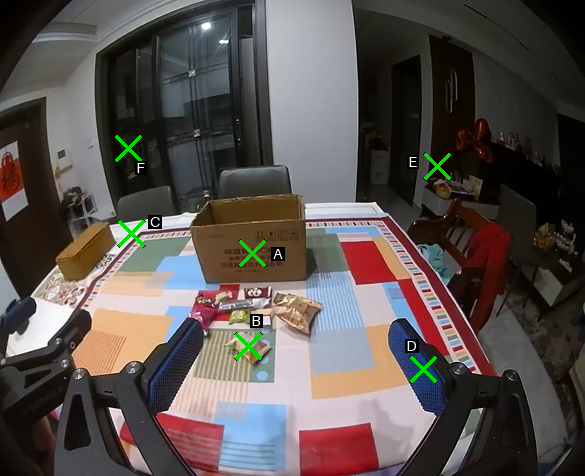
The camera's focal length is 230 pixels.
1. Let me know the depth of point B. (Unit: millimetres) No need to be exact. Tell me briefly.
I'd say 322 millimeters.
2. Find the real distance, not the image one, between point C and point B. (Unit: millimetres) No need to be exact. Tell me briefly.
Just about 809 millimeters.
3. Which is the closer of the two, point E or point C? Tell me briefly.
Point C, I think.
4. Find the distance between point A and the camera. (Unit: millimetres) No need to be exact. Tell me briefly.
It's 444 millimeters away.
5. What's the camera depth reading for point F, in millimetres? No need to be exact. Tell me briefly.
Maybe 1614 millimeters.
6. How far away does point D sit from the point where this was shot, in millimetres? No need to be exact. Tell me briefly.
It's about 67 millimeters away.
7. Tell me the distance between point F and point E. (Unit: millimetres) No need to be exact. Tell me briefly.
I get 3378 millimeters.
